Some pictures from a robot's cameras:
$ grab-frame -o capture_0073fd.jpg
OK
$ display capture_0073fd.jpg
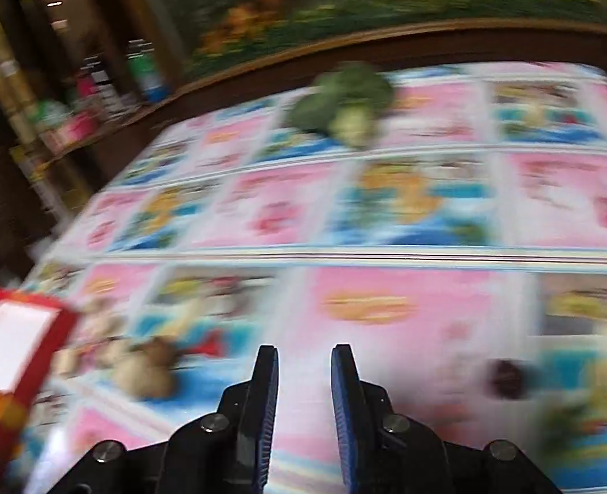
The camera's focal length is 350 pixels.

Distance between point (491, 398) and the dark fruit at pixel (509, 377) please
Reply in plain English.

Best guess: 1.5 centimeters.

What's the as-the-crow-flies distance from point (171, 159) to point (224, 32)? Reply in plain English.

Roughly 96.0 centimeters in a straight line.

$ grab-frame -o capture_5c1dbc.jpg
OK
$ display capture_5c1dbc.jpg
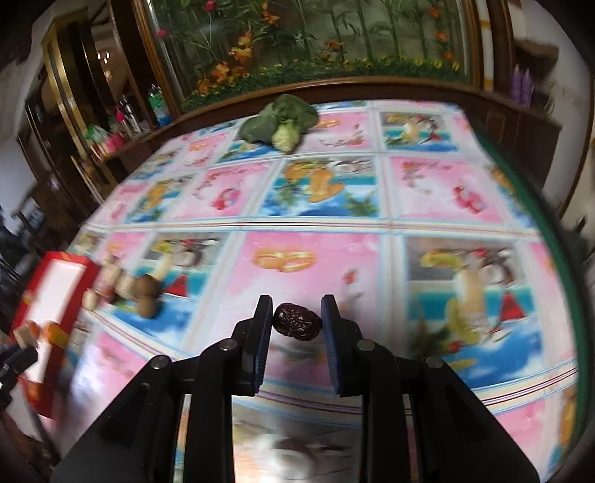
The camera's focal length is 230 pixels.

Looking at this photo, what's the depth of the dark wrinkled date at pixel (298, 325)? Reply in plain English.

Close to 10.8 centimeters.

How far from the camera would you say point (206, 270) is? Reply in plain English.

The depth is 20.2 centimeters.

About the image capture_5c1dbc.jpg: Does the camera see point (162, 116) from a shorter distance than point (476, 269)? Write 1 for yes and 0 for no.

0

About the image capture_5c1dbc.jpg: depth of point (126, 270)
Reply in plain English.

It's about 23.2 centimeters away.

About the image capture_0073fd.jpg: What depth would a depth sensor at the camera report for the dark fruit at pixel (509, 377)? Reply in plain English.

Its depth is about 14.4 centimeters.

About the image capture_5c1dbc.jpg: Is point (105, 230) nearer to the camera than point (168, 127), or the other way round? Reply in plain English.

Point (105, 230) is the nearer one.

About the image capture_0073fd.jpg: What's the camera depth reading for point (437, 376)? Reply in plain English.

16.0 centimeters.

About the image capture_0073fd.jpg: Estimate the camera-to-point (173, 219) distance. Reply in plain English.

37.8 centimeters, roughly.

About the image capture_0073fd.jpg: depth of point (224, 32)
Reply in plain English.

About 118.5 centimeters.

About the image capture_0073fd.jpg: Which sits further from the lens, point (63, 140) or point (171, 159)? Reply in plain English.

Point (63, 140) is the farther one.

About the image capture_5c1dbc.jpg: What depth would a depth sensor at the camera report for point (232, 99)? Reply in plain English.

Looks like 103.3 centimeters.

